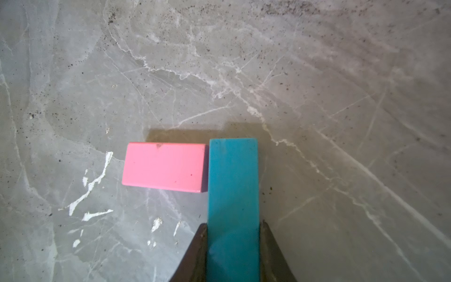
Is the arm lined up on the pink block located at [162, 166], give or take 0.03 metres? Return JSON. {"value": false}
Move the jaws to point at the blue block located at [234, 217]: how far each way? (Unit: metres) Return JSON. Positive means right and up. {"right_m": 0.001, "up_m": 0.018}
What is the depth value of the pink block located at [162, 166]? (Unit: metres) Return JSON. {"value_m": 0.101}
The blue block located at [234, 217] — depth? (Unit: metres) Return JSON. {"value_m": 0.083}
